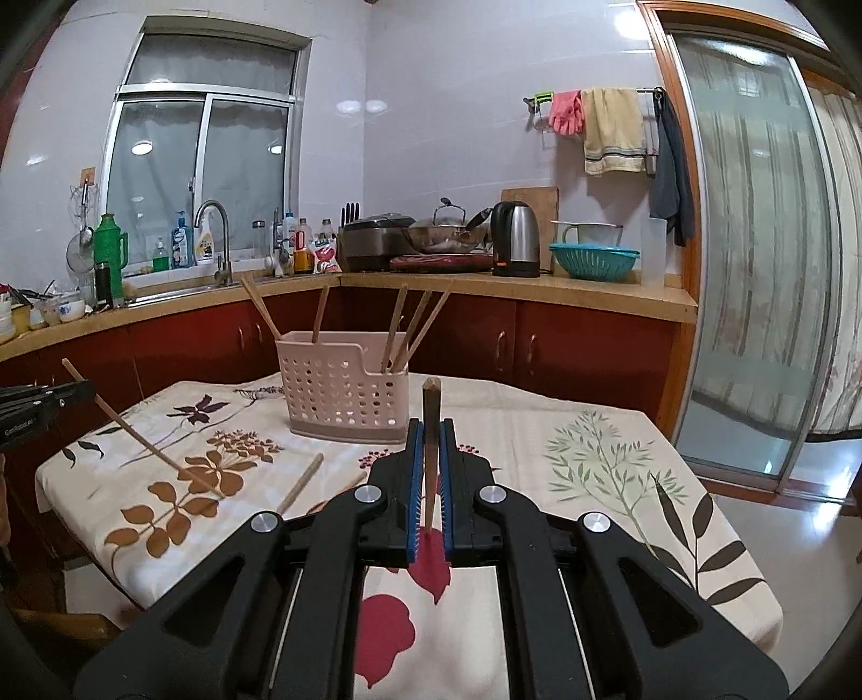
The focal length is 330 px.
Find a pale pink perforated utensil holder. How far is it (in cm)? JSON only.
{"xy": [336, 390], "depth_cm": 43.2}
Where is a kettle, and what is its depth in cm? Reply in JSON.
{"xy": [513, 219], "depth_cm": 88.2}
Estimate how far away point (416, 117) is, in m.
1.47
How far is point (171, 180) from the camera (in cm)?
112.6
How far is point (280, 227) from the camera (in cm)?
141.6
